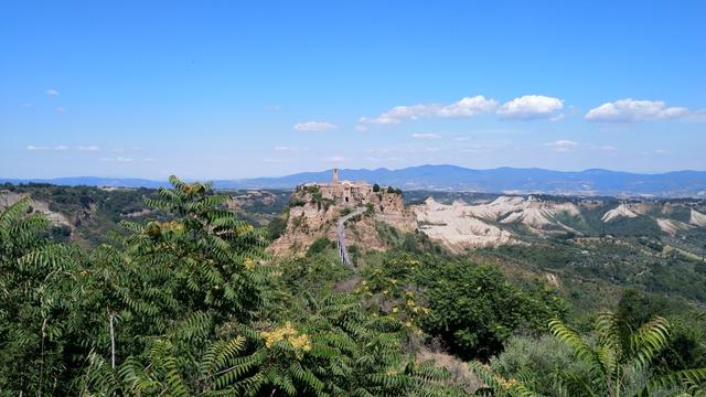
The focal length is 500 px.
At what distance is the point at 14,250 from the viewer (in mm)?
7059

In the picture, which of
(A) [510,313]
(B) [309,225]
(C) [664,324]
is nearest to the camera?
(C) [664,324]

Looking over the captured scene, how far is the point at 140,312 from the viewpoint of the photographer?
25.2 feet

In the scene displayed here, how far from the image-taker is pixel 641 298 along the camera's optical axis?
37031 millimetres

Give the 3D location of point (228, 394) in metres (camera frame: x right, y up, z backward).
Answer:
(-1.40, -2.21, -5.67)

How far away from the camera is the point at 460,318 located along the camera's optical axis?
2211 centimetres

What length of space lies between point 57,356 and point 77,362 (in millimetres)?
847

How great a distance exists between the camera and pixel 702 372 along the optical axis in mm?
5703

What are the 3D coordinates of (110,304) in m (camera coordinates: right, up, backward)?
(-3.55, -1.56, -7.36)

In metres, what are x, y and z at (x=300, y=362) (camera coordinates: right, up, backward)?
(-0.80, -2.49, -7.62)

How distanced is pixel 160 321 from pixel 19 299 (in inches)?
79.6

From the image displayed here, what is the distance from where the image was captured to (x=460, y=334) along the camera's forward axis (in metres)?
21.8

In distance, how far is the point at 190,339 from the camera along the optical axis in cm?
750

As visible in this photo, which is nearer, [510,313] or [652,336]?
[652,336]

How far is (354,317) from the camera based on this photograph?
409 inches

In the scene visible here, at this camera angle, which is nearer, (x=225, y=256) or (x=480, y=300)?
(x=225, y=256)

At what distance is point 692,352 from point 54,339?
22139mm

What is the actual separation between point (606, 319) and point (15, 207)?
821 cm

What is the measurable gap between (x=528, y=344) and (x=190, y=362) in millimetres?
12721

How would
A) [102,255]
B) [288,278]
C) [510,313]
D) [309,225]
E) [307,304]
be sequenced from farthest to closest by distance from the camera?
1. [309,225]
2. [288,278]
3. [510,313]
4. [307,304]
5. [102,255]

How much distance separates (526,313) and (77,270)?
19.7 m

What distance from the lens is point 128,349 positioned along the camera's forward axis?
7.32m

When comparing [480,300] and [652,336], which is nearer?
[652,336]
